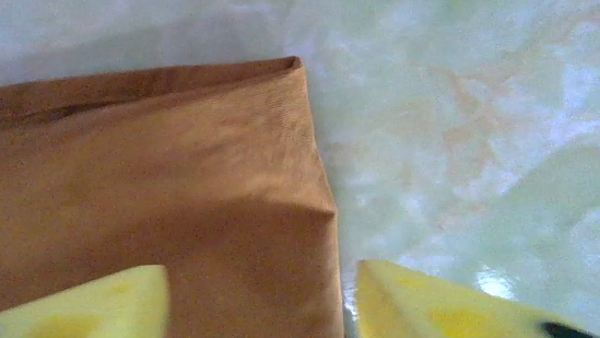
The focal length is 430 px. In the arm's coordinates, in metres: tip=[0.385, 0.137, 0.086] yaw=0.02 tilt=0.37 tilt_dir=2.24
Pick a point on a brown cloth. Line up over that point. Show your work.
Brown cloth: pixel (44, 187)
Spot straight below the gripper: (304, 182)
Offset right in the image ≈ -0.113 m
Offset up in the image ≈ -0.005 m
Image right, in the arm's axes = (cos(yaw), sin(yaw)) = (cos(0.02), sin(0.02)) = (1.000, 0.020)
Image up, in the arm's axes = (-sin(yaw), cos(yaw)) = (-0.020, 1.000)
Move = offset right · image right + offset up · image up = -0.113 · (1.000, 0.020) + (-0.005) · (-0.020, 1.000) = (-0.113, -0.007) m
New position = tip + move = (0.385, 0.137) + (-0.113, -0.007) = (0.272, 0.130) m
Length of the move = √((-0.113)² + (-0.007)²) = 0.113 m
Already lined up (within 0.02 m)? 0.113 ≥ 0.02, so no
